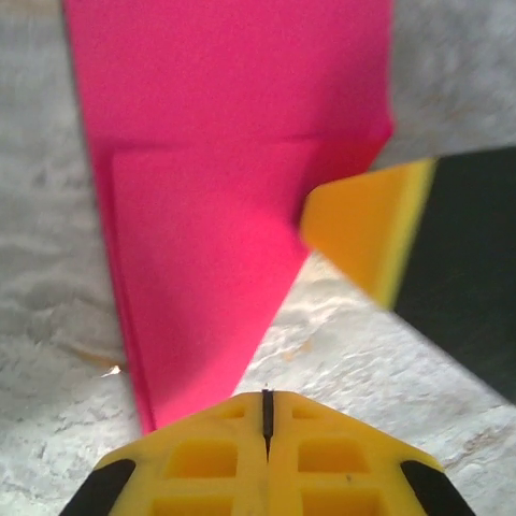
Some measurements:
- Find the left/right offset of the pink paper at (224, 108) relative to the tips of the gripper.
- 1.1 centimetres to the left
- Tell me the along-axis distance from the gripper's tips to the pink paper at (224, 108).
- 4.3 centimetres
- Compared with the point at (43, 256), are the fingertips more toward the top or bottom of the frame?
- bottom
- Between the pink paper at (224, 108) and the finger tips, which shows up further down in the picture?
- the finger tips
